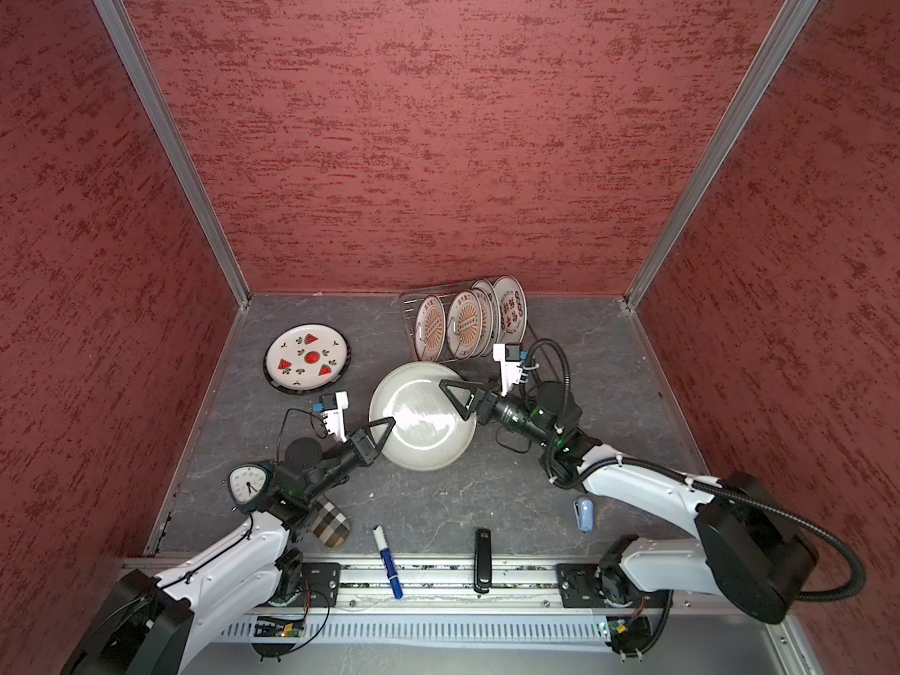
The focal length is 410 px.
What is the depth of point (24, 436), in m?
0.577
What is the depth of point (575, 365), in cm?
109.8
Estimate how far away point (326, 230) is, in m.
1.097
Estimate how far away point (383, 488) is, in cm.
87.1
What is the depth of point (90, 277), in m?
0.696
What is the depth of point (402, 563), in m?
0.788
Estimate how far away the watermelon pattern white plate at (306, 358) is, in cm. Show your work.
Edges: (262, 358), (350, 358)
Physical span ~ 23.1 cm
Span in the image = 350 - 262 = 88 px
Distance = focal length * physical span / span in the image = 410 * 23.1 / 88 = 107.6 cm
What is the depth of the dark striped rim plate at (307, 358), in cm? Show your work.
Edges: (262, 358), (352, 358)
Physical span ~ 23.7 cm
Span in the image = 352 - 262 = 90 px
Distance = focal length * physical span / span in the image = 410 * 23.7 / 90 = 108.0 cm
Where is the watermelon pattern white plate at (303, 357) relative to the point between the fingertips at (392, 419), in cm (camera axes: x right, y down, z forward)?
-25.7, -10.4, 29.1
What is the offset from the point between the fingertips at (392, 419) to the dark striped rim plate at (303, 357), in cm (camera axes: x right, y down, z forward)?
-25.7, -10.4, 29.1
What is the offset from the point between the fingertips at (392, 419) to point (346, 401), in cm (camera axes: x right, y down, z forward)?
-8.1, -4.2, -4.2
